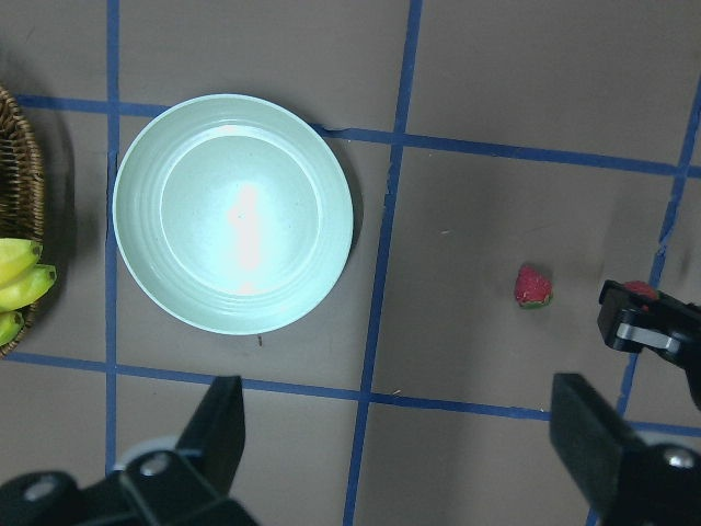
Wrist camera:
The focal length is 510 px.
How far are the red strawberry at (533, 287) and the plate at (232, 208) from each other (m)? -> 0.263
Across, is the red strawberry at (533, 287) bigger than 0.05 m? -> Nope.
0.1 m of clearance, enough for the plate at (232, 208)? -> Nope.
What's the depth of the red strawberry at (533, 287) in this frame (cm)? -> 42.8
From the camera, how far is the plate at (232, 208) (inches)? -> 17.2
